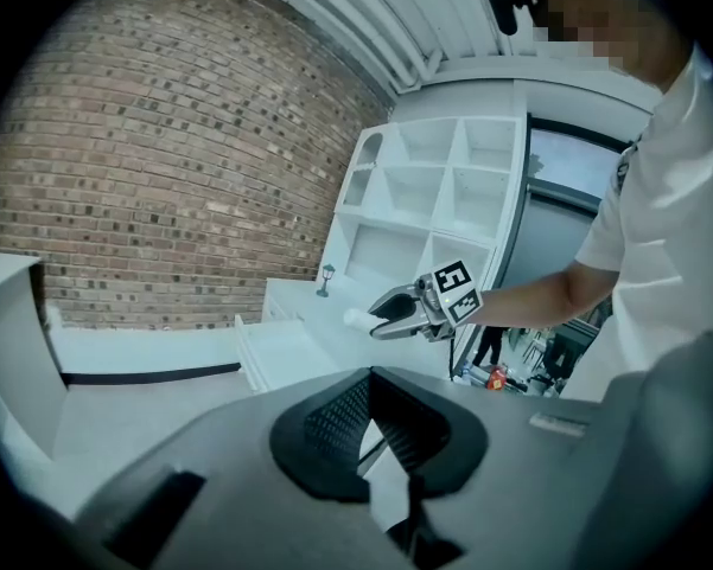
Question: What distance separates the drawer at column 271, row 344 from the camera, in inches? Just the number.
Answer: 26.7

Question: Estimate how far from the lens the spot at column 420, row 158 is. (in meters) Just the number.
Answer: 1.021

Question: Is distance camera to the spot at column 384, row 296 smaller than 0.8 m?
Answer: Yep.

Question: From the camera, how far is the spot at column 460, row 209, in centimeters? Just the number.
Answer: 86.5

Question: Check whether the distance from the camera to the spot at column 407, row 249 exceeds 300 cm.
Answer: Nope.

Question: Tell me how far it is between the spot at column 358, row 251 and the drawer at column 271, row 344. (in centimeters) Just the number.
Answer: 97.6

